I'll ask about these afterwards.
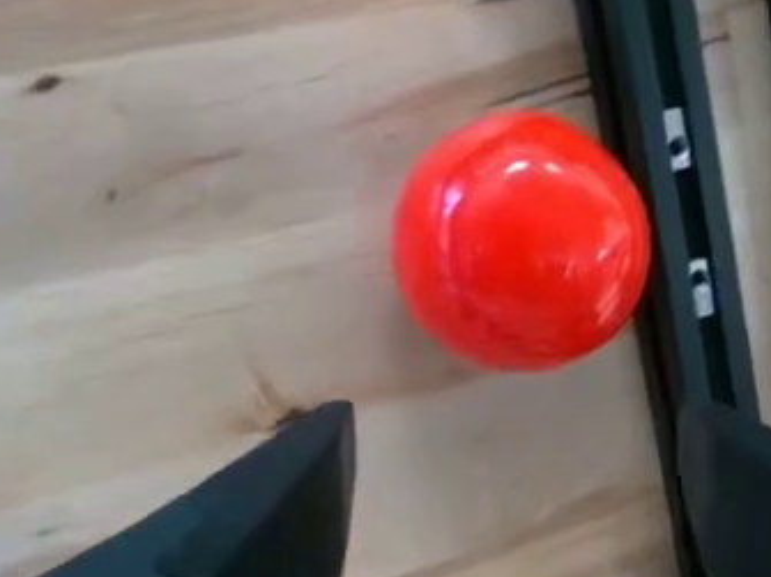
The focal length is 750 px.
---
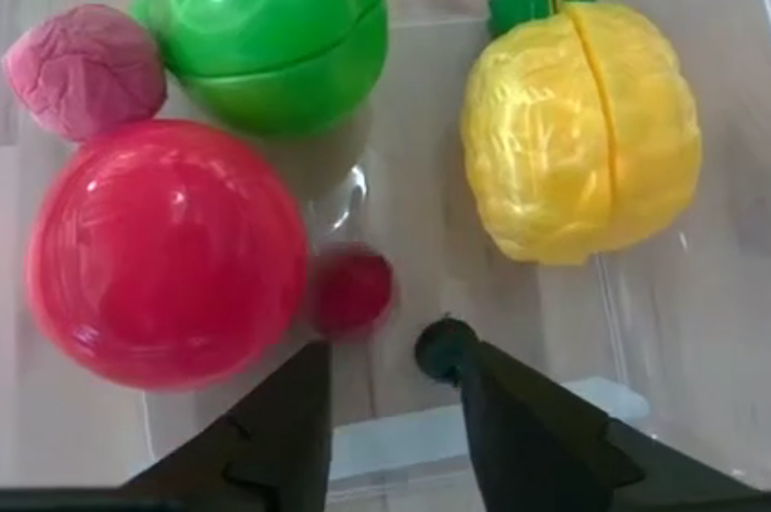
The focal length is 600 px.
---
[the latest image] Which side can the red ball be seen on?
Left
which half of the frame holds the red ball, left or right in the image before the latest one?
Right
